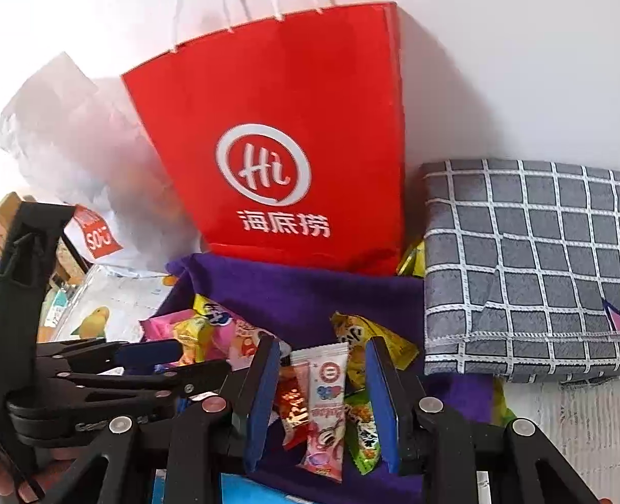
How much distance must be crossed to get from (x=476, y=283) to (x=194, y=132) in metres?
0.274

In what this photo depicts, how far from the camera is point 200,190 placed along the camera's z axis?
0.295 meters

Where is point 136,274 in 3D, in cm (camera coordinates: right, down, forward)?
(-25.9, 3.1, 41.7)

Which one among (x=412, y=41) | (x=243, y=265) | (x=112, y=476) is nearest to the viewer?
(x=112, y=476)

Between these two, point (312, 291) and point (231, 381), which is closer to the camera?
point (231, 381)

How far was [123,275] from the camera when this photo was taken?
0.426m

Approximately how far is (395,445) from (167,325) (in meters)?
0.277

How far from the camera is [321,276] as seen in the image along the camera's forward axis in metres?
0.316

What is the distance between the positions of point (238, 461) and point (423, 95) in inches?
12.82

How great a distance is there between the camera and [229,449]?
64 millimetres

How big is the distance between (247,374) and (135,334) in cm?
33.4

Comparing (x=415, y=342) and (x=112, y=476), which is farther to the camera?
(x=415, y=342)

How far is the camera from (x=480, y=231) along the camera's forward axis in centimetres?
27.3

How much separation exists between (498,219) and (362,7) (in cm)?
23.6

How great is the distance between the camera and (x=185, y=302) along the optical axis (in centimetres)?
34.5

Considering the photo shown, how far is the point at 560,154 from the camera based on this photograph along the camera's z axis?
10.19 inches

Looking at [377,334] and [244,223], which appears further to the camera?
[244,223]

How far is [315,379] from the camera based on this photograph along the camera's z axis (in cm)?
19.0

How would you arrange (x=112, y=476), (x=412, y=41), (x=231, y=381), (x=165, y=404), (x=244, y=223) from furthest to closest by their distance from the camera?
1. (x=244, y=223)
2. (x=412, y=41)
3. (x=165, y=404)
4. (x=231, y=381)
5. (x=112, y=476)

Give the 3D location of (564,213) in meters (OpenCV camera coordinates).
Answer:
(0.271, -0.045, 0.253)

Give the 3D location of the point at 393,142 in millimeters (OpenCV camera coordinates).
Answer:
(59, -79, 210)

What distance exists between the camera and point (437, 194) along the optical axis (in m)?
0.305

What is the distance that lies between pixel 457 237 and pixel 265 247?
199 millimetres
